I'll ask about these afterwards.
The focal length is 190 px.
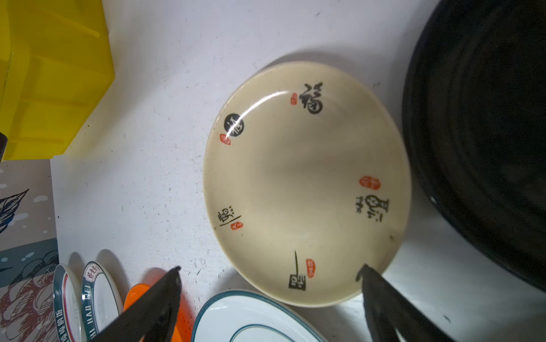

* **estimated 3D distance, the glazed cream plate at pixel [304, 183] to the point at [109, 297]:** 41 centimeters
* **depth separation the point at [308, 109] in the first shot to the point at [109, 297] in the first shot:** 19 centimeters
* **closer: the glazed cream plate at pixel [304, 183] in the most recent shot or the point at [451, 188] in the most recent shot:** the point at [451, 188] in the most recent shot
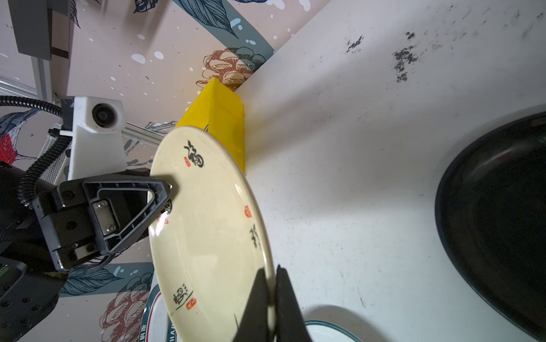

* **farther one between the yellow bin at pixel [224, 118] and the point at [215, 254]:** the yellow bin at pixel [224, 118]
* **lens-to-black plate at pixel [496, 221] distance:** 15 centimeters
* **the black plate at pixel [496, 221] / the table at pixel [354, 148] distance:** 14 centimeters
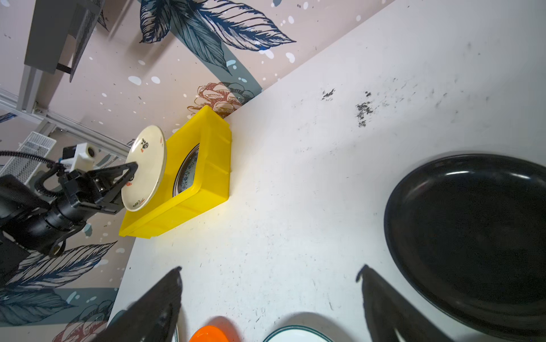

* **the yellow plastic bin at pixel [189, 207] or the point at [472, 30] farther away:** the yellow plastic bin at pixel [189, 207]
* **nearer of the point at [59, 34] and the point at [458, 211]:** the point at [458, 211]
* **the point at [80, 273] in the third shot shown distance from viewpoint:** 62 centimeters
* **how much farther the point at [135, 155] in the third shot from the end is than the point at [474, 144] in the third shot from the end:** 19 centimeters
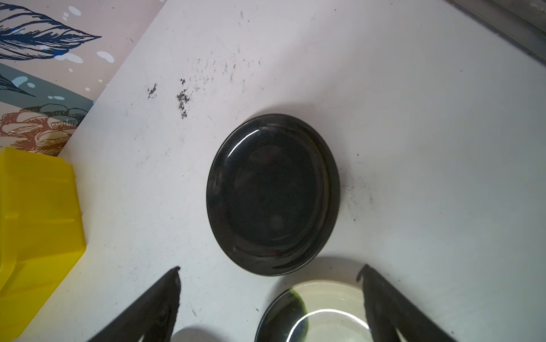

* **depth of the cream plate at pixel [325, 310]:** 16 centimeters
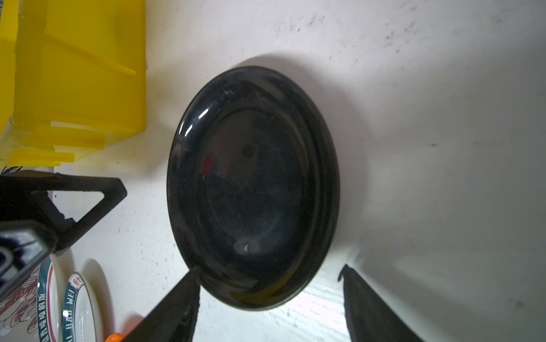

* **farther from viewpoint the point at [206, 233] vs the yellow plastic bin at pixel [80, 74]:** the yellow plastic bin at pixel [80, 74]
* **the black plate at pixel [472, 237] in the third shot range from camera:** 19 centimeters
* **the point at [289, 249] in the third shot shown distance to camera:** 31 centimeters
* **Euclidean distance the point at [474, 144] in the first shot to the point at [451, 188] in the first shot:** 2 centimeters
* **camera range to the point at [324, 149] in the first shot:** 13 centimeters
